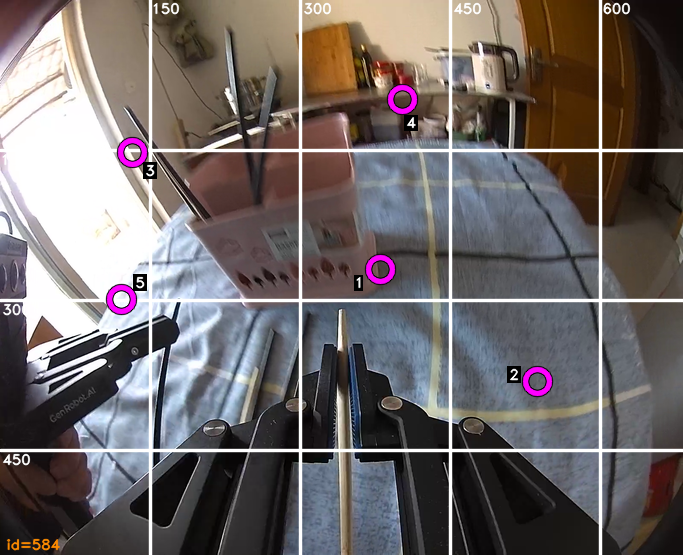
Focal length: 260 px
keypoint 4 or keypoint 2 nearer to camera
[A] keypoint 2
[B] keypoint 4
A
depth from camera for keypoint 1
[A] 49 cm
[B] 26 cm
B
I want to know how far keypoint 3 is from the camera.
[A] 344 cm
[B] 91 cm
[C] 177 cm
B
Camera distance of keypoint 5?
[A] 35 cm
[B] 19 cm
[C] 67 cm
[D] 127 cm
A
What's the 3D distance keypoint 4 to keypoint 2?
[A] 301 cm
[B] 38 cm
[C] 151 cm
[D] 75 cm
C
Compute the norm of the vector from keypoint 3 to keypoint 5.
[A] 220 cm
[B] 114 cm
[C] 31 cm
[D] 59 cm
B
